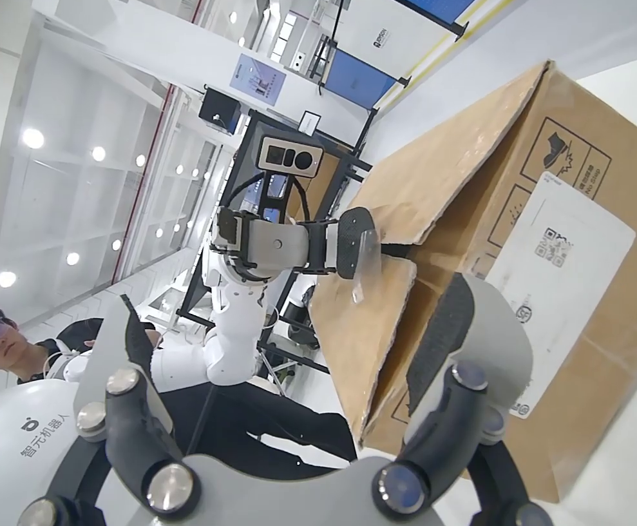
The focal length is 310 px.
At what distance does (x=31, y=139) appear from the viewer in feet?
10.882

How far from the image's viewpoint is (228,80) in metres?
3.877

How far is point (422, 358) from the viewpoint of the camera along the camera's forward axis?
0.093 m

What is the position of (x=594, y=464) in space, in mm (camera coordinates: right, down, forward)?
(190, 139, 210)

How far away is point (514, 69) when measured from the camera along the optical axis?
1.698m

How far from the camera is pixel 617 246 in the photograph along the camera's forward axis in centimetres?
18.6

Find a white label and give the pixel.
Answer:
(560, 270)

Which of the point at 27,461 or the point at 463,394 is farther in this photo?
the point at 27,461

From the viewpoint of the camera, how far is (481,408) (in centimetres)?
7.2

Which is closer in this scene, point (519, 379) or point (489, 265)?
point (519, 379)

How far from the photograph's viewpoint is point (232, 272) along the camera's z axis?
14.44 inches

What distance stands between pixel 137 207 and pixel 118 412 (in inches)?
232.15

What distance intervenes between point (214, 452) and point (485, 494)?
0.962 m

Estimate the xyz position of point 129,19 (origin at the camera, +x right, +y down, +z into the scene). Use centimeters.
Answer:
(-229.5, -293.6, 348.9)

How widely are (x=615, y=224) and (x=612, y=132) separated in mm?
53

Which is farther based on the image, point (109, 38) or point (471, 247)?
point (109, 38)

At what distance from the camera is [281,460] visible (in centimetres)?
90.6

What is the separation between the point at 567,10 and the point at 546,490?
7.011 feet
